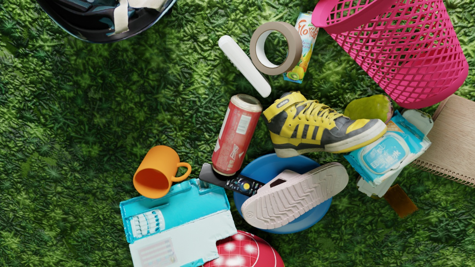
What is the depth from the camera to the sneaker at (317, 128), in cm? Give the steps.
Opposite edges: (269, 133), (384, 123)
Actual size across the view ~ 21.3 cm
Size in the image = sqrt((384 - 269)**2 + (133 - 123)**2) = 115 px
Focal length ~ 340 px
Distance from the camera = focal length * actual size / size in the image = 340 * 21.3 / 115 = 63.0 cm
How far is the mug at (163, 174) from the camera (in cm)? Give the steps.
Opposite edges: (177, 153), (139, 193)
Actual size across the view ~ 11.9 cm
Size in the image = sqrt((177 - 139)**2 + (193 - 153)**2) = 55 px
Distance from the camera = focal length * actual size / size in the image = 340 * 11.9 / 55 = 73.6 cm
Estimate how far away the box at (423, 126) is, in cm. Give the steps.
Opposite edges: (422, 111), (367, 195)
Actual size across the view ~ 21.2 cm
Size in the image = sqrt((422 - 367)**2 + (195 - 111)**2) = 100 px
Distance from the camera = focal length * actual size / size in the image = 340 * 21.2 / 100 = 72.1 cm
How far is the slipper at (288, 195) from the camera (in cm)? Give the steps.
Opposite edges: (246, 221), (341, 164)
Actual size across the view ~ 23.9 cm
Size in the image = sqrt((341 - 246)**2 + (221 - 164)**2) = 111 px
Distance from the camera = focal length * actual size / size in the image = 340 * 23.9 / 111 = 73.2 cm
